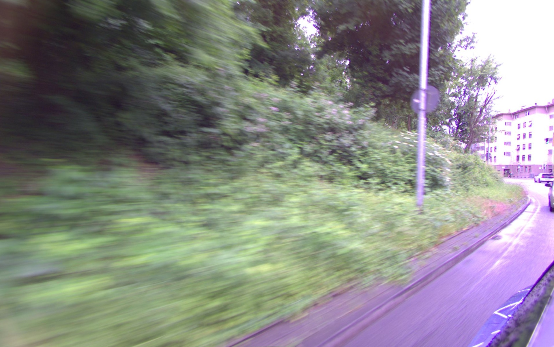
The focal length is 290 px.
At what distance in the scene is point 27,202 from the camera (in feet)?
9.04

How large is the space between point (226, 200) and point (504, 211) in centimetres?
968

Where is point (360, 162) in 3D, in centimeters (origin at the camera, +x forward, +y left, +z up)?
(885, -269, 22)

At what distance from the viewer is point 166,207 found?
4.04 m

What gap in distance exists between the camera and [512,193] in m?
13.3

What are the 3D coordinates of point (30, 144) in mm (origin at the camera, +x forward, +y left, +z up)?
(4779, 4052, 410)

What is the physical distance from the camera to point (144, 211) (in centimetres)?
456

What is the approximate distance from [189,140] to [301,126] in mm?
3479

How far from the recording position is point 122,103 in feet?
22.1

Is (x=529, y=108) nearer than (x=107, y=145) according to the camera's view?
No

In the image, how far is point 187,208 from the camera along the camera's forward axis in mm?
5066

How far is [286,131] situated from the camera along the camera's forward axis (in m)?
9.15

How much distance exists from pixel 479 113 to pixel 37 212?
147ft

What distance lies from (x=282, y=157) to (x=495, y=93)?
38904mm

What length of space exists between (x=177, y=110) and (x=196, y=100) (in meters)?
0.51

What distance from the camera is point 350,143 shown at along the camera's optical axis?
30.3ft

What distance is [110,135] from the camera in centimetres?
586

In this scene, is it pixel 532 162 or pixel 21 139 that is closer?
pixel 21 139

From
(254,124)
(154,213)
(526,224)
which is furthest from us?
(526,224)

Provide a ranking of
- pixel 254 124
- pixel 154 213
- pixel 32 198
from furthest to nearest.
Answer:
pixel 254 124 > pixel 154 213 > pixel 32 198

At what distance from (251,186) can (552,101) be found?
104m

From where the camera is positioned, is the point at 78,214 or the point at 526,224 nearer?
the point at 78,214

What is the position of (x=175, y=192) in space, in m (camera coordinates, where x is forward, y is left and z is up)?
(4.89, 1.66, -0.36)
